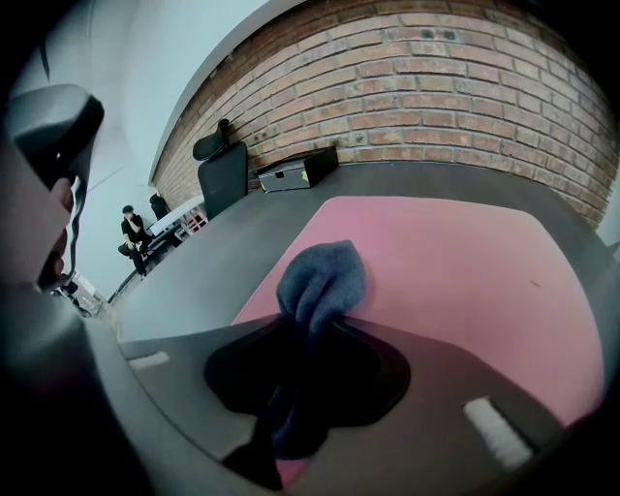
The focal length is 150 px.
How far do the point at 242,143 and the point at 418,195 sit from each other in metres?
0.737

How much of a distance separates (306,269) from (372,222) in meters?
0.149

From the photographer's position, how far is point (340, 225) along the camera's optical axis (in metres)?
0.226

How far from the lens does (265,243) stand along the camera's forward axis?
0.792 feet

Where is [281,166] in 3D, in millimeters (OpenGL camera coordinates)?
(-110, 287, -506)

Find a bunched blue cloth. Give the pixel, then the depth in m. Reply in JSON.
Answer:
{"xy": [324, 279], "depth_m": 0.107}

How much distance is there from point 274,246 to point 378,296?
16.6 centimetres

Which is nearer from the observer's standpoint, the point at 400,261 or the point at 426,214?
the point at 400,261

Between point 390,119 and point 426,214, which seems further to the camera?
point 390,119

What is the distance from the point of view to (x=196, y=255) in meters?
0.282

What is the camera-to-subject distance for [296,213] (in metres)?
0.300

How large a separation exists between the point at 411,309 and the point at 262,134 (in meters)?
0.851

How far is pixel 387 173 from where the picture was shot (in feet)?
1.201

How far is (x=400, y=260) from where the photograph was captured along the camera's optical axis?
0.148 meters

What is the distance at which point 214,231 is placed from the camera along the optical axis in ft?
1.172

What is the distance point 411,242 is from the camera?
0.162 metres

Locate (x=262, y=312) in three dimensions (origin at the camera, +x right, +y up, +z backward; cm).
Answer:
(-5.2, -7.4, -14.2)

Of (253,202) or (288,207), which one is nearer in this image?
(288,207)
